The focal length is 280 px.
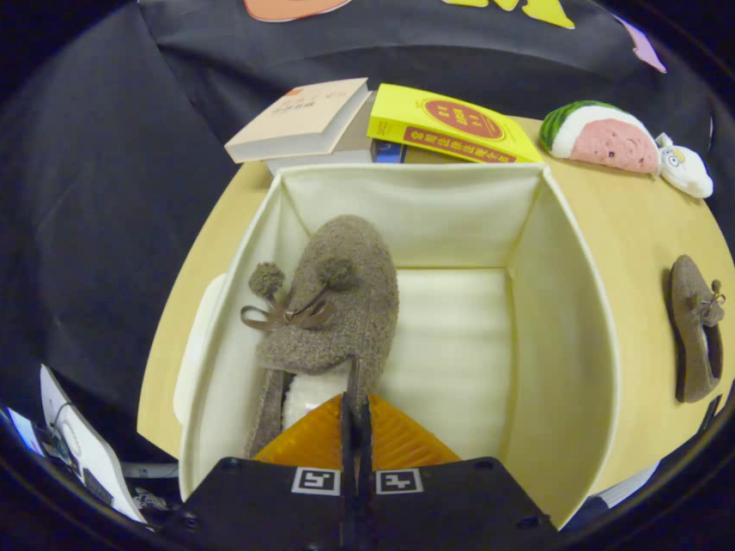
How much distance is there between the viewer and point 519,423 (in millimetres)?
166

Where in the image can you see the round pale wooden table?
[634,227]

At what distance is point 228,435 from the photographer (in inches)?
4.49

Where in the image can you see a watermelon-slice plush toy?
(603, 136)

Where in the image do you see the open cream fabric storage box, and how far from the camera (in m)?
[565,320], 0.132 m

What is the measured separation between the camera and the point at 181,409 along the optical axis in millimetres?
222

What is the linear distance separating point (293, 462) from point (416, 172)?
0.626ft

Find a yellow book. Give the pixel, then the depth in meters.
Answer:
(445, 123), 0.323 meters

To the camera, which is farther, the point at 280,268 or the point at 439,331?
the point at 439,331

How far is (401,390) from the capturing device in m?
0.218

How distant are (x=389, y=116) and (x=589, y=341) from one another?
356 millimetres

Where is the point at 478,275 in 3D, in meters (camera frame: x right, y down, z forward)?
(0.114, 0.000, 0.269)

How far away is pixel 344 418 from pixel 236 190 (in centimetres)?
49.2

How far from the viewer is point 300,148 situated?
0.327 metres

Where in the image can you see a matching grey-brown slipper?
[698, 329]

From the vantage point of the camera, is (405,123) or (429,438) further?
(405,123)

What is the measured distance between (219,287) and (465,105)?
524 millimetres

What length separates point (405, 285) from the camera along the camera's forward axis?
0.908 feet

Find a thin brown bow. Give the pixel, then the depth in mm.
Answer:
(278, 318), 155 mm

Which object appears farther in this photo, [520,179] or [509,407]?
[509,407]

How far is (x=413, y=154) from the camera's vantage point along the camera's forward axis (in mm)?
382

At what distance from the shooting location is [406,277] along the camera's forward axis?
281mm

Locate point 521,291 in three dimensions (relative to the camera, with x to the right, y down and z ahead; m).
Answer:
(0.138, 0.017, 0.220)
